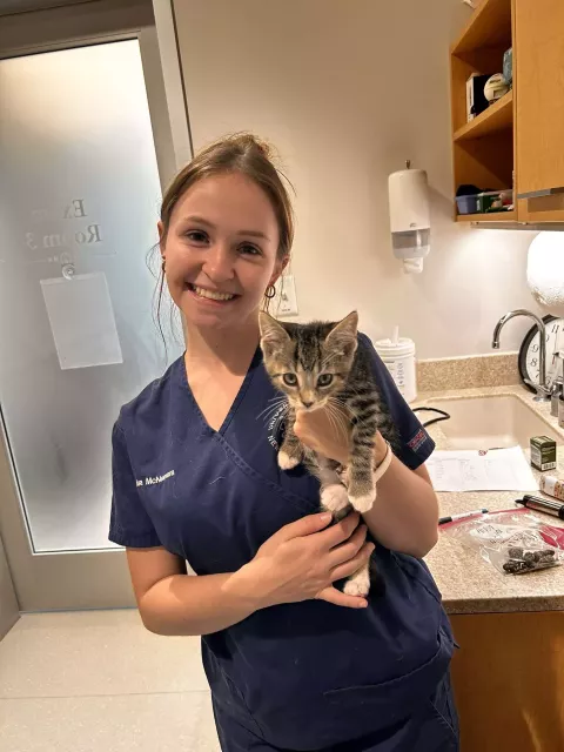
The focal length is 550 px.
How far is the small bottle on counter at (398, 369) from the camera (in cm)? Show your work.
Edges: (380, 339), (415, 400)
Actual size across the line of sight ≈ 27.9 cm
Apparent size = √((415 - 380)² + (400 - 339)²) = 70 px
Depth = focal length · actual size / apparent size = 550 · 27.9 / 70 = 219.2 cm
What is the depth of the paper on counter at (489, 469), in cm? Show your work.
Edges: (427, 469), (531, 469)
Actual size across the line of sight ≈ 31.6 cm
Apparent size = 531 - 427 = 104 px
Depth = focal length · actual size / apparent size = 550 · 31.6 / 104 = 167.1 cm
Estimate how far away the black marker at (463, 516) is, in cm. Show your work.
Edges: (438, 522), (488, 511)
Actual size across the line of sight ≈ 13.0 cm
Apparent size = √((488 - 438)² + (522 - 511)²) = 51 px
Depth = focal length · actual size / apparent size = 550 · 13.0 / 51 = 140.2 cm
